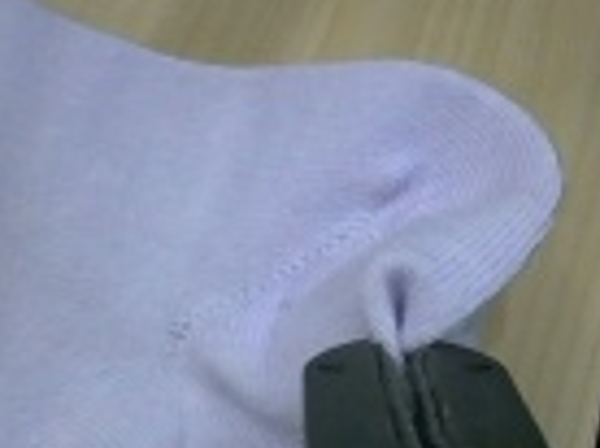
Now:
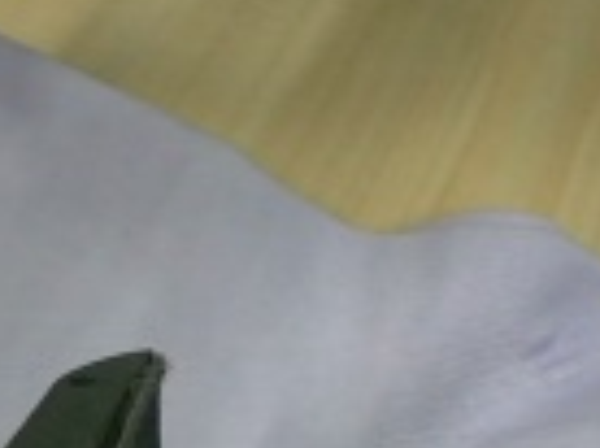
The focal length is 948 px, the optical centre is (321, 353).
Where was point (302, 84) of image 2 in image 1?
[174, 11]
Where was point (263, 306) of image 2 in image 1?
[145, 188]
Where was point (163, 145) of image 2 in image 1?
[49, 68]
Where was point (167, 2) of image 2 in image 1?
out of view
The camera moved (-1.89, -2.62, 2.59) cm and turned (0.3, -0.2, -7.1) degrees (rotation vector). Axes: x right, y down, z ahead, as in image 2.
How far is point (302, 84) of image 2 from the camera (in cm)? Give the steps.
Same point in image 1: (174, 11)
Lens distortion: small
With the camera's turn undone = (174, 11) rotated by (-0.3, 0.2, 7.1) degrees = (221, 1)
Disparity in y = 1 - 84 = -83 px
Pixels from centre = 1 - 353 = -352 px
Depth = (focal length * move down - pixels from centre * move ahead) / disparity = (948 * (-2.62) - (-352) * 2.59) / (-83) = (-2483.76 - (-911.68)) / (-83) = -1572.08 / (-83) = 18.9 cm
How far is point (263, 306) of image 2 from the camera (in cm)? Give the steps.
Same point in image 1: (145, 188)
Lens distortion: small
With the camera's turn undone = (145, 188) rotated by (-0.3, 0.2, 7.1) degrees = (170, 173)
Disparity in y = 173 - 306 = -133 px
Pixels from centre = 173 - 353 = -180 px
Depth = (focal length * move down - pixels from centre * move ahead) / disparity = (948 * (-2.62) - (-180) * 2.59) / (-133) = (-2483.76 - (-466.2)) / (-133) = -2017.56 / (-133) = 15.2 cm
